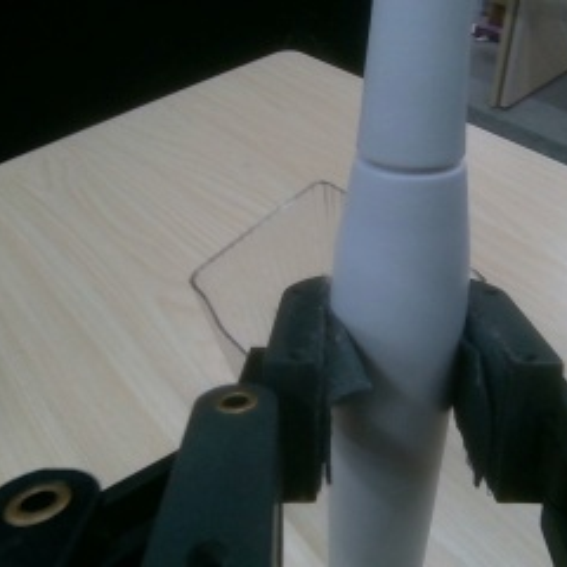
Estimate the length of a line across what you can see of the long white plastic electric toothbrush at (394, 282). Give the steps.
Actual span ≈ 2.2 cm
Edge pixels: (334, 282), (466, 284)
Apparent span = √((466 − 334)² + (284 − 282)²) = 132 px
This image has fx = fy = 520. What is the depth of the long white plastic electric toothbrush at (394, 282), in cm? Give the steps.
Distance from the camera = focal length × actual span / apparent span = 520 × 2.2 / 132 = 8.7 cm
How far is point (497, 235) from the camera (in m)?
0.412
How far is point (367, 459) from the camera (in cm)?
9.8
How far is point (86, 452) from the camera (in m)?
0.299
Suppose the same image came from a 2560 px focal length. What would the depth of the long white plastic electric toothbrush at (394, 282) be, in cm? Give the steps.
Distance from the camera = focal length × actual span / apparent span = 2560 × 2.2 / 132 = 42.7 cm
